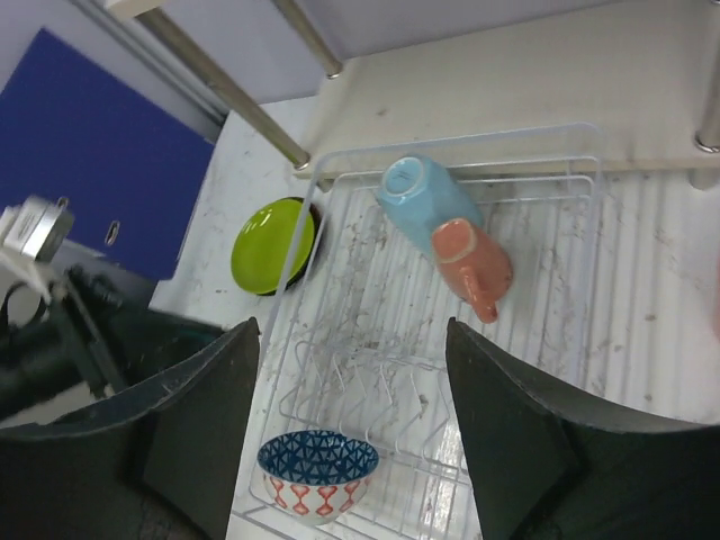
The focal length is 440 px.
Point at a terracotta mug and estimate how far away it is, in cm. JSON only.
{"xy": [474, 263], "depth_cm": 39.6}
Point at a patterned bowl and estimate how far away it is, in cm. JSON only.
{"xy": [318, 471], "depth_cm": 46.8}
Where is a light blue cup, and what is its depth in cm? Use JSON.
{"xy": [419, 194], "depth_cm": 41.9}
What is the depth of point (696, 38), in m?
0.405
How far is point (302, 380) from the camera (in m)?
0.565
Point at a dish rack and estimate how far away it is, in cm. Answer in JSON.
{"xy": [361, 374], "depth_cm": 52.7}
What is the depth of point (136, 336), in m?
0.308
